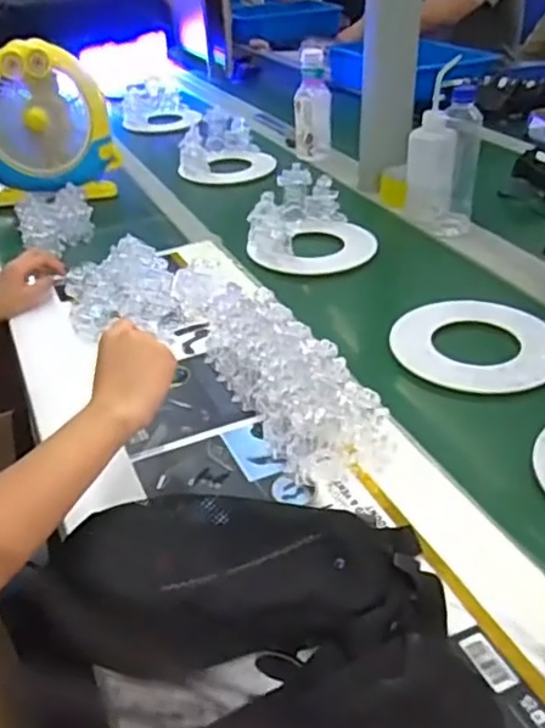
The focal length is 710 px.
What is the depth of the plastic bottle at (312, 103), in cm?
139.5
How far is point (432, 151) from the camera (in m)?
1.056
